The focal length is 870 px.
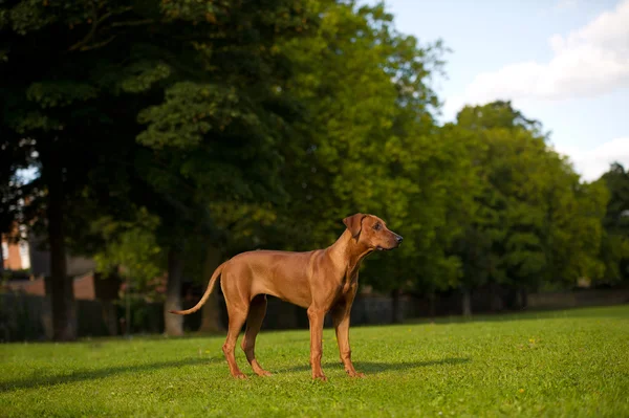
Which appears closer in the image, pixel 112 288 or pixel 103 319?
pixel 103 319

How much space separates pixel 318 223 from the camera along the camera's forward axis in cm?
3875

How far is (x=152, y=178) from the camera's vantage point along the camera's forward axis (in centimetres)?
2577

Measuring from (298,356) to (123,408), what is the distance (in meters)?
5.81

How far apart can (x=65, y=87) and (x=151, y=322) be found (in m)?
23.1

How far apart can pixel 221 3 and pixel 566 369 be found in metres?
17.1

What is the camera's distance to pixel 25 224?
30766mm

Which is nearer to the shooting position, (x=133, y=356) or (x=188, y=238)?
(x=133, y=356)

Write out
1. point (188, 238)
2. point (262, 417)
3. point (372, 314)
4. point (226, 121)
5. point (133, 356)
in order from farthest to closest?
point (372, 314) > point (188, 238) > point (226, 121) > point (133, 356) > point (262, 417)

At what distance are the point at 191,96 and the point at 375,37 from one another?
22205 millimetres

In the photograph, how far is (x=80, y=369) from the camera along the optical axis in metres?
14.1

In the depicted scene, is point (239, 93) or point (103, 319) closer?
point (239, 93)

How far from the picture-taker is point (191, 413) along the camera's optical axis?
26.9ft

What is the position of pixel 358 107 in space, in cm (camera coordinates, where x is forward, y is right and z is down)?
(3897, 195, -456)

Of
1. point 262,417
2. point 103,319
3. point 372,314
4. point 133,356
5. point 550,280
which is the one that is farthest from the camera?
point 550,280

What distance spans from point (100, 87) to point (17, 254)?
4324cm

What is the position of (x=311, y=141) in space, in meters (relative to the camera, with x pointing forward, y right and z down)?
(38.34, -0.12, -2.96)

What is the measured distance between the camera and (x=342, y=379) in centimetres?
1011

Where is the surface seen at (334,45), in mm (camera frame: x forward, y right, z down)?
(40969, 964, -7710)

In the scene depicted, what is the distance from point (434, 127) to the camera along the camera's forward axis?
4547 cm

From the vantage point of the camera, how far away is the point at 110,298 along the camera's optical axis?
5581cm

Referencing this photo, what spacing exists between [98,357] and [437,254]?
3132cm

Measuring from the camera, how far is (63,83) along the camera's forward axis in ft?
80.0
